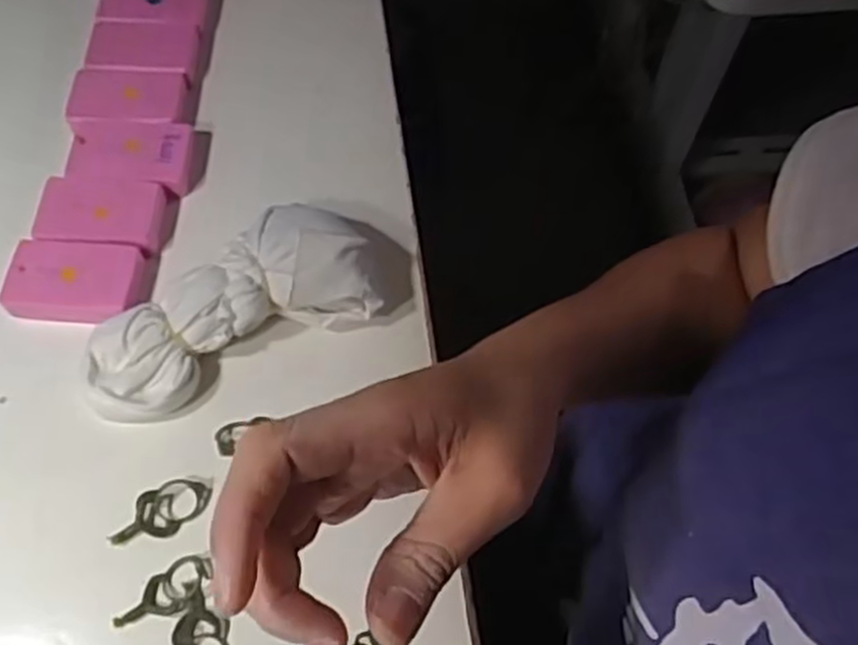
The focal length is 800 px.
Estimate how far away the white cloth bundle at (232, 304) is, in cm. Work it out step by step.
Edges: (85, 378), (369, 238)
Real span: about 17.1 cm
Span in pixels = sqrt((369 - 85)^2 + (378 - 238)^2) = 317 px
Distance = focal length * real span / span in pixels = 800 * 17.1 / 317 = 43.2 cm
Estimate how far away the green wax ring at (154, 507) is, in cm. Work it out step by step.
Edges: (108, 537), (212, 489)
Real span: about 5.7 cm
Span in pixels = sqrt((212 - 108)^2 + (537 - 489)^2) = 115 px
Distance = focal length * real span / span in pixels = 800 * 5.7 / 115 = 39.7 cm
